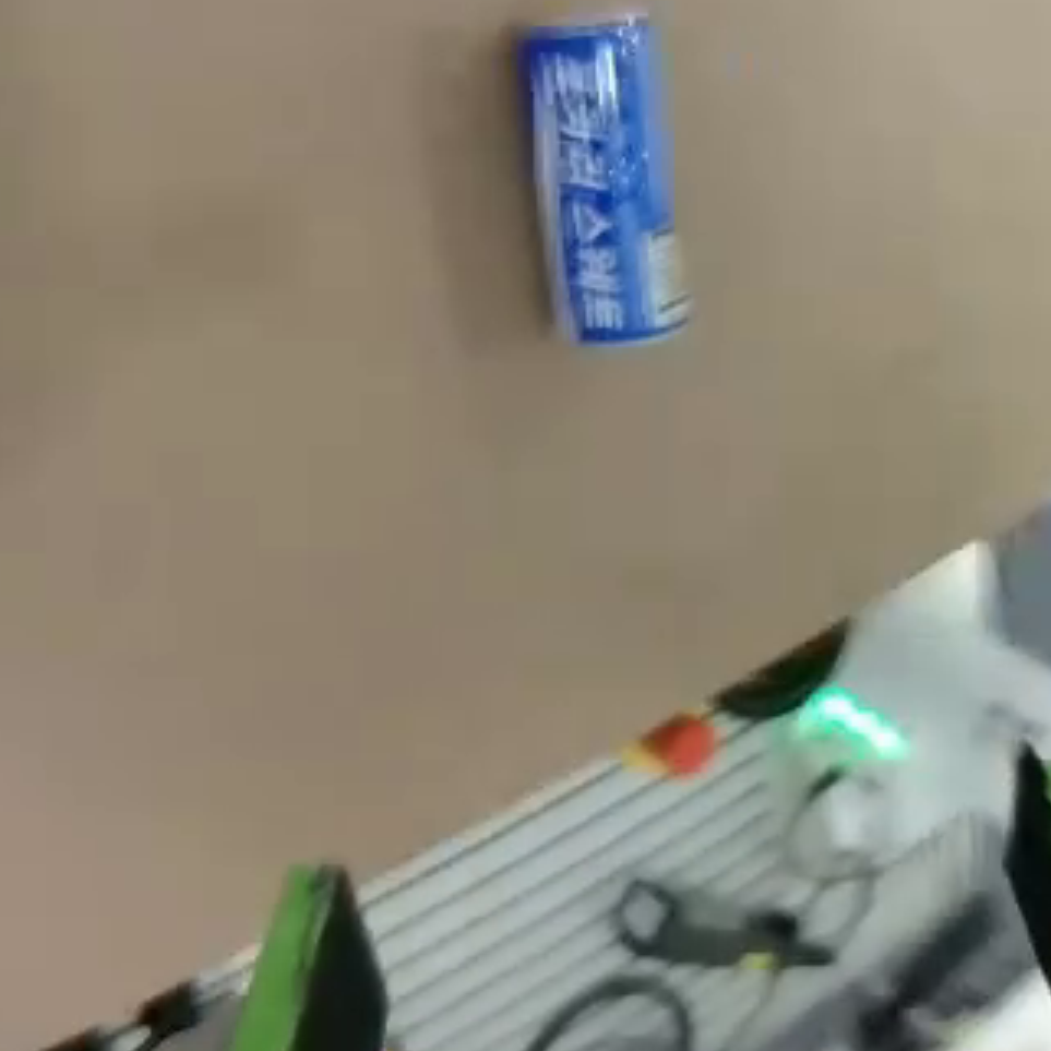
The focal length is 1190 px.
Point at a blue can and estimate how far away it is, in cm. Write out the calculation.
Location: (597, 90)
Opposite edges: (586, 22), (624, 341)
Span in the image = sqrt((624 - 586)^2 + (341 - 22)^2) = 321 px
Actual span ≈ 12.5 cm
Depth = focal length * actual span / span in the image = 1190 * 12.5 / 321 = 46.3 cm
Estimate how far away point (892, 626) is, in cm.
84.8
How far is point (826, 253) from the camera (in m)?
0.57
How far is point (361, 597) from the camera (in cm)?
47.9
